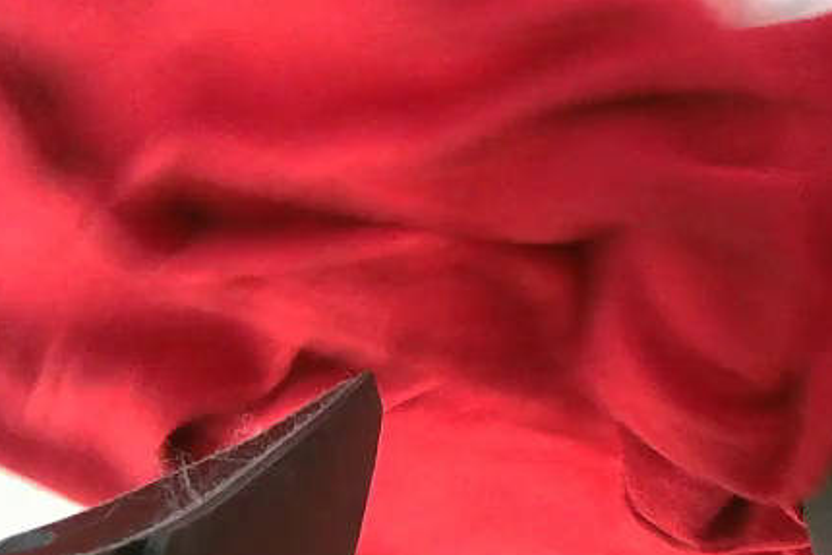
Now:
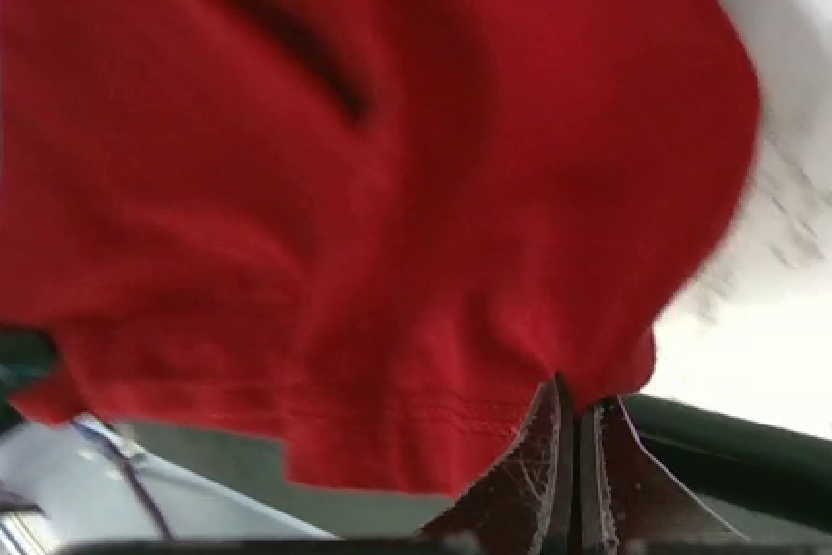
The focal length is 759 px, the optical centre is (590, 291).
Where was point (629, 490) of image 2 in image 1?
on the gripper
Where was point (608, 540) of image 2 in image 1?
on the gripper
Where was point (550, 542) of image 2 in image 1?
on the gripper
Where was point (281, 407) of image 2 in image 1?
out of view
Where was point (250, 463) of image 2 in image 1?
out of view
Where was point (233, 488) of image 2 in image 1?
out of view
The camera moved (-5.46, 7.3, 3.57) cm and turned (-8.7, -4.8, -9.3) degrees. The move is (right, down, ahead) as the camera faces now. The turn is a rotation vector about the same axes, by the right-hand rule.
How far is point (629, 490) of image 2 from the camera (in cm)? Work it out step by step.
In image 1: it moves with the camera, so can't triangulate
Depth ~ 9.0 cm
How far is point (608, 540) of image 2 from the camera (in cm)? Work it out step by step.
In image 1: it moves with the camera, so can't triangulate
Depth ~ 7.4 cm
